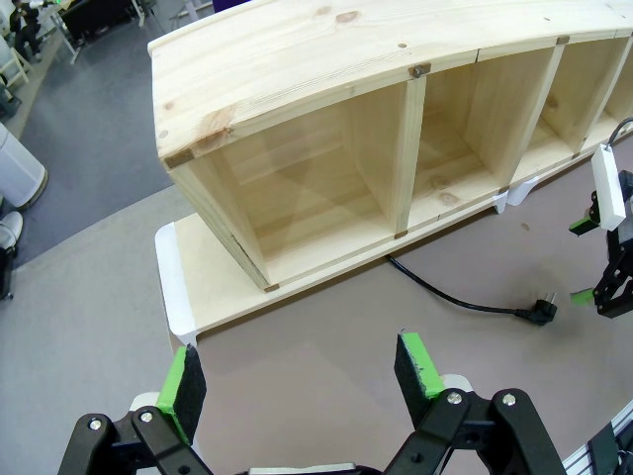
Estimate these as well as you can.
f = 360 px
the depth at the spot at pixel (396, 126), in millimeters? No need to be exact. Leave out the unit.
326

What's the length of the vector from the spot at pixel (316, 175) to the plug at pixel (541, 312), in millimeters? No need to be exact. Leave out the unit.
391

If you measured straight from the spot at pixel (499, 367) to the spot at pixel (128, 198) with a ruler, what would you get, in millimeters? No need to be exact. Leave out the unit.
1658

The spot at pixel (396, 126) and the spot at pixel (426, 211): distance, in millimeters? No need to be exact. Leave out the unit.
190

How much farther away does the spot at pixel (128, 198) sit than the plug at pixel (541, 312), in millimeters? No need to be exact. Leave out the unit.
1122

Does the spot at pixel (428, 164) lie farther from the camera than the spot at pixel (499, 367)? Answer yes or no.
Yes.

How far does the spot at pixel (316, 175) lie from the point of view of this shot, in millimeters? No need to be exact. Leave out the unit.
541

